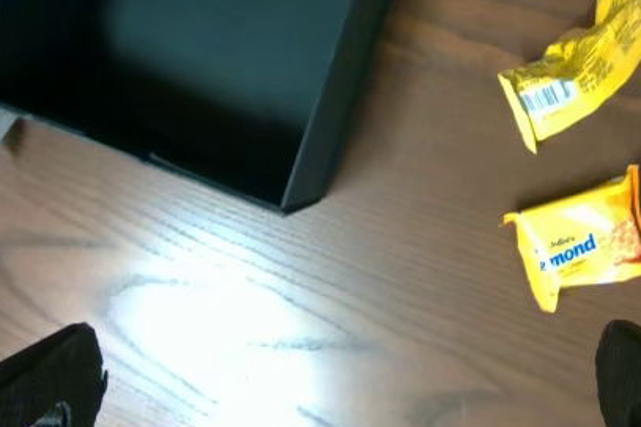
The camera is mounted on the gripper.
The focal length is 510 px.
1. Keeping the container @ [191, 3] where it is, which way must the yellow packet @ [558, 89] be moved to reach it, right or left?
Left.
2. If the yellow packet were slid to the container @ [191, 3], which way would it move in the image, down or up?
Up.
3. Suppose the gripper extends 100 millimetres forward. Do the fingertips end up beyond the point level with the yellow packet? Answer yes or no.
No.
